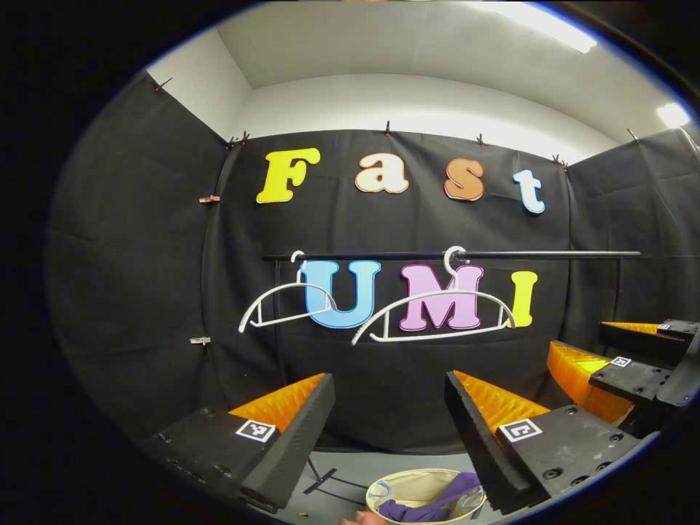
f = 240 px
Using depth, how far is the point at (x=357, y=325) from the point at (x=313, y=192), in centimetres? Approximately 67.8 cm.
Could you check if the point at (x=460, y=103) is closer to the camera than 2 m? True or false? true
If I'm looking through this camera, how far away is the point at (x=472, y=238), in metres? Estimated at 0.892 m.
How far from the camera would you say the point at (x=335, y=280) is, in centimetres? 92.5 cm, roughly.
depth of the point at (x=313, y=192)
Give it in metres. Around 1.010 m.
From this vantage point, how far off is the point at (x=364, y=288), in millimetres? Maybe 898 mm.
